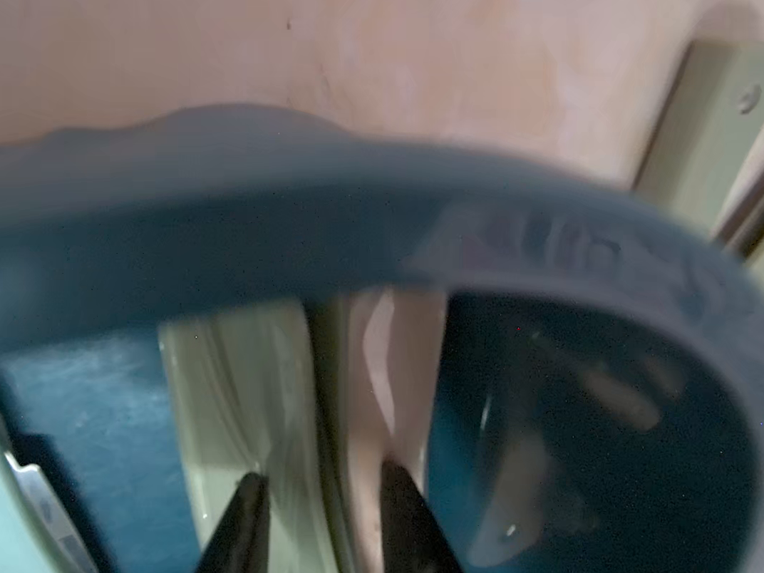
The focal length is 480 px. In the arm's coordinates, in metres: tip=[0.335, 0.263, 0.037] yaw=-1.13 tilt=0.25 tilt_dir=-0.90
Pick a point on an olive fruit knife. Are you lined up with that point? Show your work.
Olive fruit knife: pixel (303, 404)
Spot straight below the gripper: (328, 501)
Offset right in the picture ≈ -0.005 m
Offset up in the picture ≈ 0.021 m
Picture right, in the arm's axes = (cos(yaw), sin(yaw)) = (cos(-1.13), sin(-1.13)) = (0.427, -0.904)
Picture up, in the arm's axes = (-sin(yaw), cos(yaw)) = (0.904, 0.427)
Move = offset right × picture right + offset up × picture up = -0.005 × (0.427, -0.904) + 0.021 × (0.904, 0.427) = (0.017, 0.013) m
New position = tip + move = (0.335, 0.263) + (0.017, 0.013) = (0.352, 0.276) m
Distance to move = √(0.017² + 0.013²) = 0.021 m
Lined up (within 0.02 m)? 0.021 ≥ 0.02, so no
